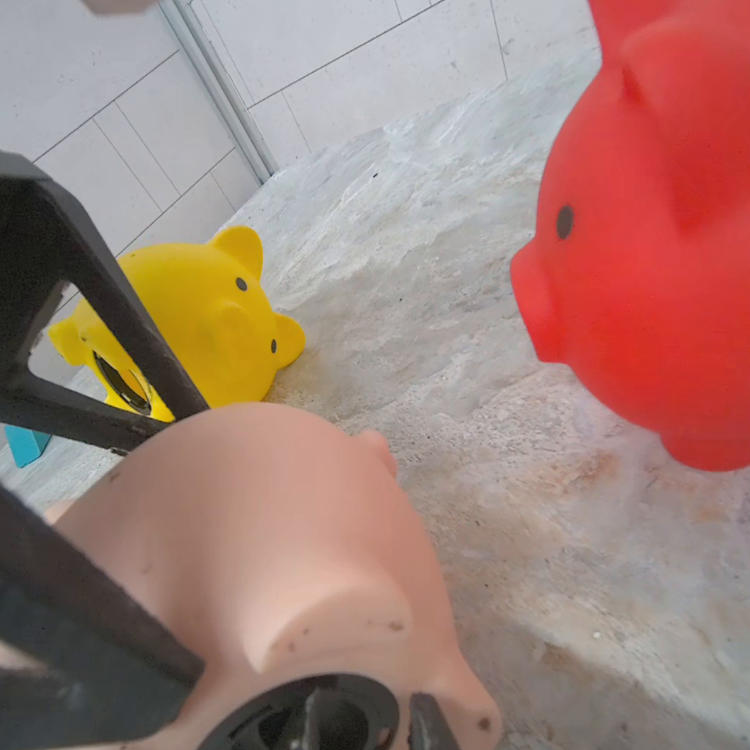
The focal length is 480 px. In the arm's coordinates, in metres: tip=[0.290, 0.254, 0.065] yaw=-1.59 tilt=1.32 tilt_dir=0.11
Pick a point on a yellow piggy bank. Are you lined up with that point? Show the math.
Yellow piggy bank: pixel (231, 338)
Where the gripper would land, going straight down: (366, 717)
Error right in the picture: about -0.080 m
Error up in the picture: about 0.188 m
Picture right, in the arm's axes = (cos(yaw), sin(yaw)) = (cos(-1.59), sin(-1.59)) = (-0.019, -1.000)
Picture up, in the arm's axes = (-sin(yaw), cos(yaw)) = (1.000, -0.019)
Move = error right * picture right + error up * picture up = -0.080 * (-0.019, -1.000) + 0.188 * (1.000, -0.019) = (0.190, 0.076) m
New position = tip + move = (0.290, 0.254) + (0.190, 0.076) = (0.480, 0.330) m
Length of the move = sqrt(0.190^2 + 0.076^2) = 0.205 m
Lined up (within 0.02 m)? 0.205 >= 0.02, so no
